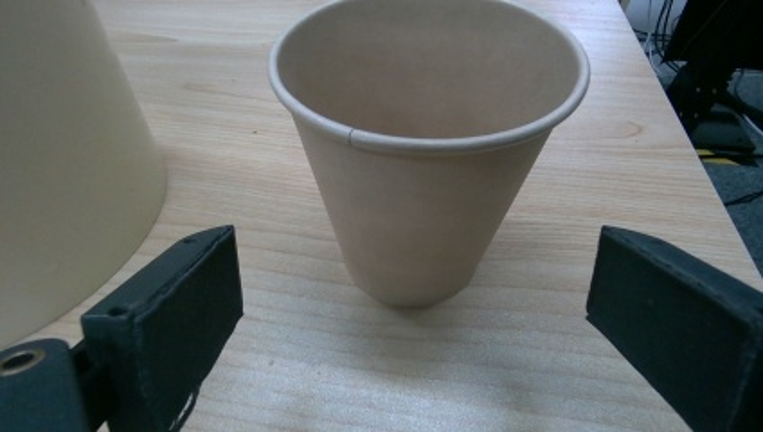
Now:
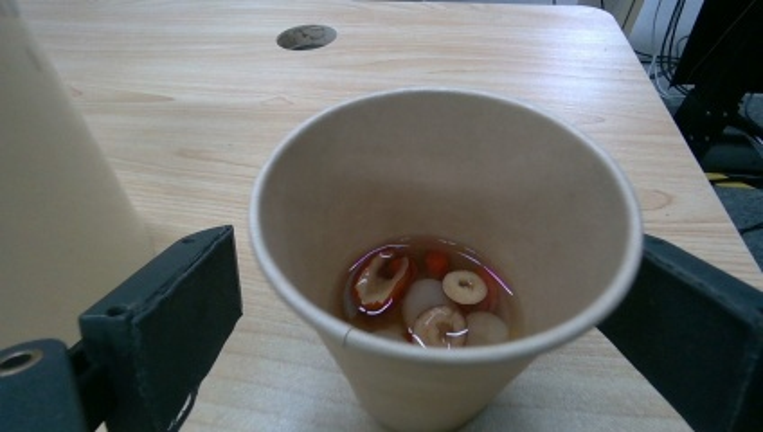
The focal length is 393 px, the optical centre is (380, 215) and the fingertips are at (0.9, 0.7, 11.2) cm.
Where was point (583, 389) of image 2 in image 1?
[550, 274]
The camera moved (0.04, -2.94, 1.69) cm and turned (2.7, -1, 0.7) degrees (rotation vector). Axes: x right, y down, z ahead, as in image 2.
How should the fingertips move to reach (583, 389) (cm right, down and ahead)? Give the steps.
Same point in image 1: (550, 274)
Lens distortion: small
Corrected for the turn = (550, 274) rotated by (-2.7, 1, -0.7) degrees = (560, 291)
Disparity in y = 291 - 389 = -98 px
Pixels from centre = 291 - 215 = 76 px
Depth = (focal length * move down - pixels from centre * move ahead) / disparity = (393 * (-2.94) - 76 * 1.69) / (-98) = (-1155.42 - 128.44) / (-98) = -1283.86 / (-98) = 13.1 cm
Right of the camera = (x - centre x) * depth / focal length = (583 - 380) * 13.1 / 393 = 6.8 cm
Down from the camera = (y - centre y) * depth / focal length = (389 - 215) * 13.1 / 393 = 5.8 cm
Offset = (right, down, depth) - fingertips = (6.8, 5.8, 13.1) - (0.9, 0.7, 11.2) = (5.9, 5.1, 1.9) cm
Would the fingertips close on that exact spot? no
